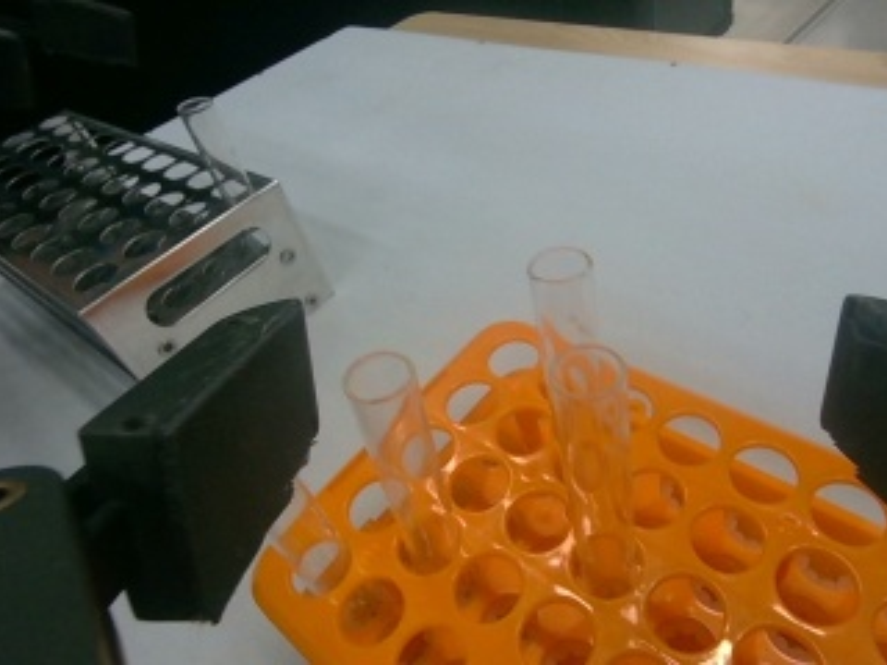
Does the test tube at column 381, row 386 come in narrower than 0.029 meters? Reply YES or NO.
YES
To reach the test tube, which way would the orange rack at column 794, row 577 need to slide across the image, right or left?
left
In the camera image, is the test tube up or down from the orange rack at column 794, row 577?
up
